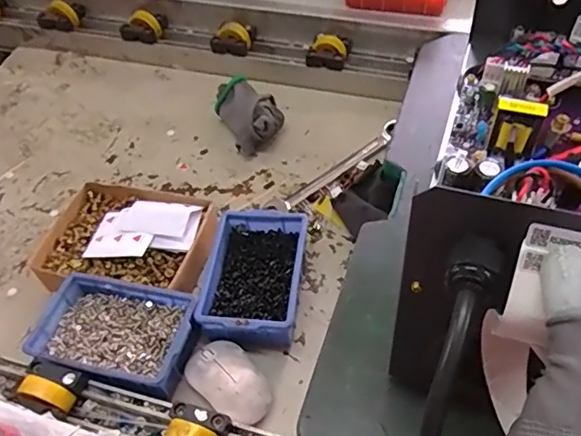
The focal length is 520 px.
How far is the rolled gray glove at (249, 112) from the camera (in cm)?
70.1
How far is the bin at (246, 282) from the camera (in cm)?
55.6
